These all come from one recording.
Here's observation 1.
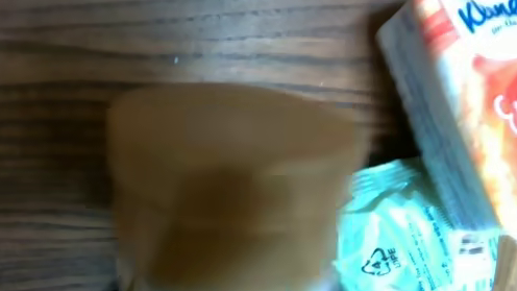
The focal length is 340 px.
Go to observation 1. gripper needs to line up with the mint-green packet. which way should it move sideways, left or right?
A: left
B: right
B: right
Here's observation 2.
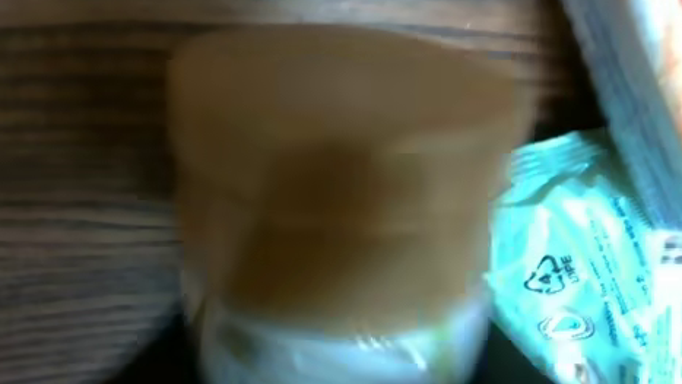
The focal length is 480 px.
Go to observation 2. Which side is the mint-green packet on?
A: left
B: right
B: right
